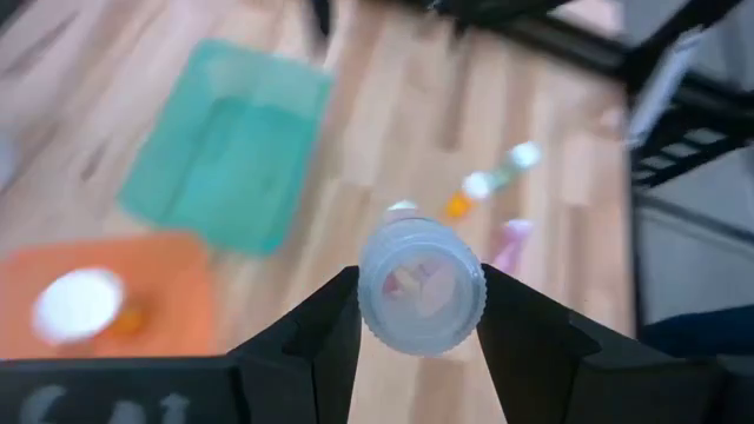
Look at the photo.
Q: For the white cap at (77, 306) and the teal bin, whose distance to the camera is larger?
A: teal bin
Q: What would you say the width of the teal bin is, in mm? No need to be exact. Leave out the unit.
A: 141
